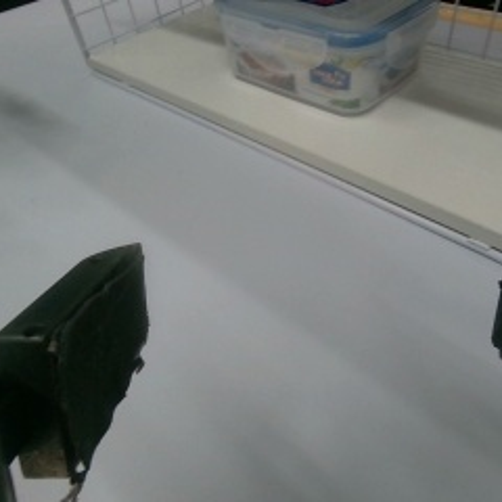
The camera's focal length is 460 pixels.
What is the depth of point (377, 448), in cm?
15.2
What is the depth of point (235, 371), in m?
0.177
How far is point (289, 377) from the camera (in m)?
0.173
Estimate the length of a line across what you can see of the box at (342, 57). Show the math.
Real span ≈ 12.0 cm
Edges: (231, 57), (417, 57)
Span in the image = 417 - 231 = 186 px
